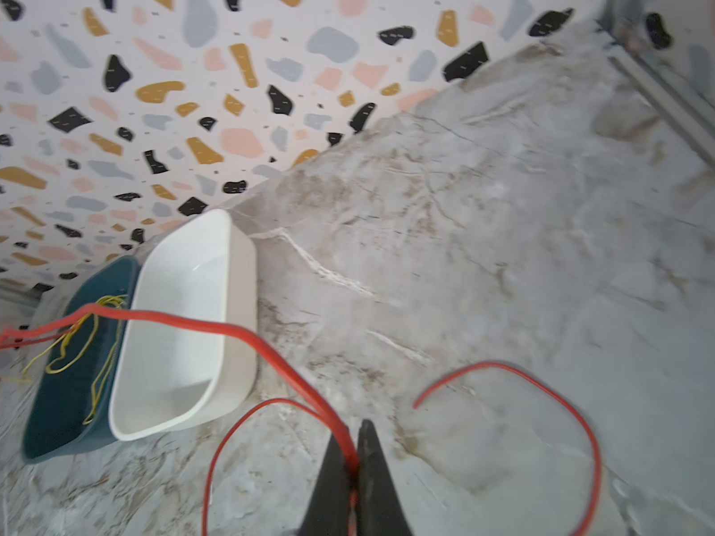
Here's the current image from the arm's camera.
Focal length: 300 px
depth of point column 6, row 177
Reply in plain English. The camera sees point column 6, row 177 at a depth of 46.3 centimeters.
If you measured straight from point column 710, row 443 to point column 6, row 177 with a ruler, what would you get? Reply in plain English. A string stretched from point column 710, row 443 to point column 6, row 177 would measure 84.0 centimeters.
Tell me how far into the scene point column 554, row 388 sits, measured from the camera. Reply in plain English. Point column 554, row 388 sits 22.2 centimeters from the camera.
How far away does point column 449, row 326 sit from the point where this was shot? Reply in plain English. The distance between the lens and point column 449, row 326 is 27.1 centimeters.
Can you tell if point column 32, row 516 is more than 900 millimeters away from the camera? nope
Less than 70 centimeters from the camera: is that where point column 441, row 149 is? yep
